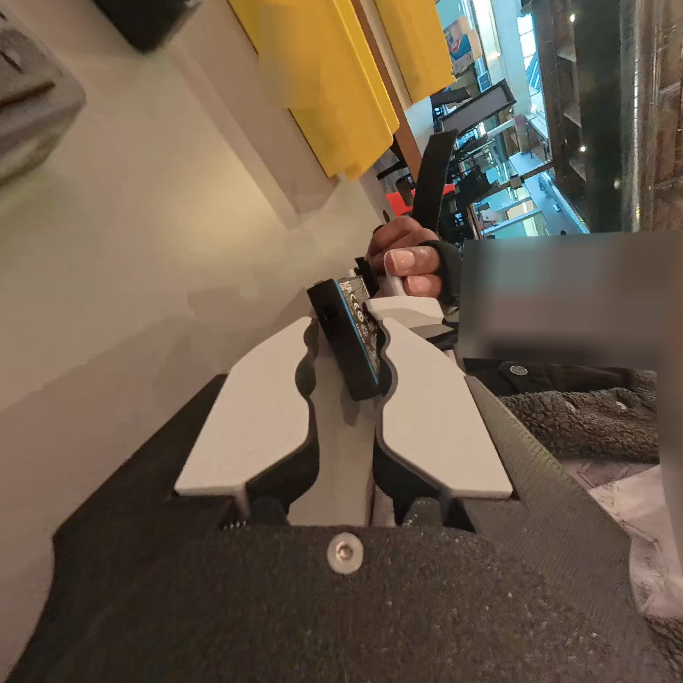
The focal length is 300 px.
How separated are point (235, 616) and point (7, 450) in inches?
5.25

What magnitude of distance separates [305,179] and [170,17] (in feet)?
0.62

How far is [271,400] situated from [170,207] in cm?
18.6

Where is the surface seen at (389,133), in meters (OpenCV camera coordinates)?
(0.059, -0.253, 0.369)

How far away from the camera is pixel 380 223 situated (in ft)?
1.94

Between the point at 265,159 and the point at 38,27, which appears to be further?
the point at 265,159

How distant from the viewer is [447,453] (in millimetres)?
69

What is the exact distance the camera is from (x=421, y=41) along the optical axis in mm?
648

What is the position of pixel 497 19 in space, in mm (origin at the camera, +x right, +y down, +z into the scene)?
(2274, -4675, 4365)

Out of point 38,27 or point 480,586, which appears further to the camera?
point 38,27

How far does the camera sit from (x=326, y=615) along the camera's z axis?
0.04m

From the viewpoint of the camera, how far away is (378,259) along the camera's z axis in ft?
0.79

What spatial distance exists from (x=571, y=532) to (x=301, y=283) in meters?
0.28

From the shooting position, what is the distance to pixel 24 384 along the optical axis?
12.7 centimetres

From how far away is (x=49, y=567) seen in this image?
0.388ft

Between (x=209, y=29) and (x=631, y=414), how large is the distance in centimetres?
55.3

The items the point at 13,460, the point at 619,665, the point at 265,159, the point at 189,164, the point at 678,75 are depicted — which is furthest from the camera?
the point at 678,75

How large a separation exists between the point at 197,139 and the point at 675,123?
568.8 centimetres

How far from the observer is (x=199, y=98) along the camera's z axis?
257 millimetres

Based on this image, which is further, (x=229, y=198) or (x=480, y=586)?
(x=229, y=198)

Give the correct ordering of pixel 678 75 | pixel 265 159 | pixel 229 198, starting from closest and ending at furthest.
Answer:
pixel 229 198 < pixel 265 159 < pixel 678 75

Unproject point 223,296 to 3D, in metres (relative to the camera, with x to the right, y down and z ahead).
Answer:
(-0.085, -0.033, 0.223)

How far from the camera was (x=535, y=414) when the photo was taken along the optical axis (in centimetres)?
29.6
